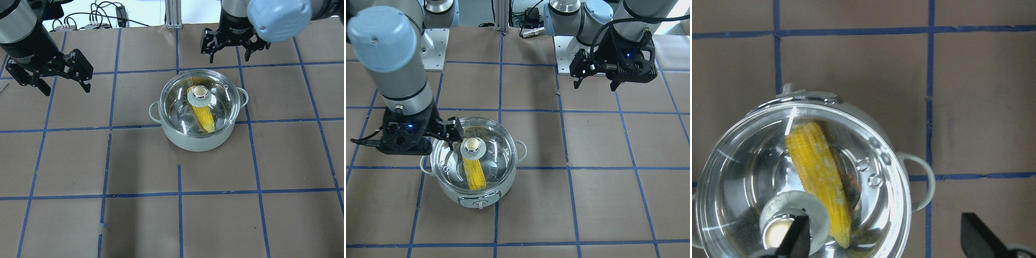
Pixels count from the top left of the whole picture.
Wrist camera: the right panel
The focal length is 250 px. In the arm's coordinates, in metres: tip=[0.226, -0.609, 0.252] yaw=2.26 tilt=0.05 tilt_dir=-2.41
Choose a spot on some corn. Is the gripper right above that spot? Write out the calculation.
Corn: pixel (818, 172)
Going straight down, the gripper lands at: (874, 162)
Offset right in the picture ~ -0.072 m
Offset up in the picture ~ -0.003 m
Picture right, in the arm's axes = (cos(yaw), sin(yaw)) = (cos(2.26), sin(2.26)) = (-0.636, 0.772)
Picture up, in the arm's axes = (-sin(yaw), cos(yaw)) = (-0.772, -0.636)
Move = offset right * picture right + offset up * picture up = -0.072 * (-0.636, 0.772) + (-0.003) * (-0.772, -0.636) = (0.048, -0.054) m
Goal = tip + move = (0.226, -0.609) + (0.048, -0.054) = (0.274, -0.663) m
Length of the move = sqrt(0.048**2 + (-0.054)**2) = 0.072 m
Lined up (within 0.02 m)? 0.072 >= 0.02, so no
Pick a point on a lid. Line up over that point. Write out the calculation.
Lid: pixel (746, 183)
Going straight down, the gripper lands at: (874, 162)
Offset right in the picture ~ -0.174 m
Offset up in the picture ~ -0.020 m
Picture right, in the arm's axes = (cos(yaw), sin(yaw)) = (cos(2.26), sin(2.26)) = (-0.636, 0.772)
Picture up, in the arm's axes = (-sin(yaw), cos(yaw)) = (-0.772, -0.636)
Move = offset right * picture right + offset up * picture up = -0.174 * (-0.636, 0.772) + (-0.020) * (-0.772, -0.636) = (0.126, -0.122) m
Goal = tip + move = (0.226, -0.609) + (0.126, -0.122) = (0.352, -0.731) m
Length of the move = sqrt(0.126**2 + (-0.122)**2) = 0.175 m
Already lined up (within 0.02 m)? 0.175 >= 0.02, so no
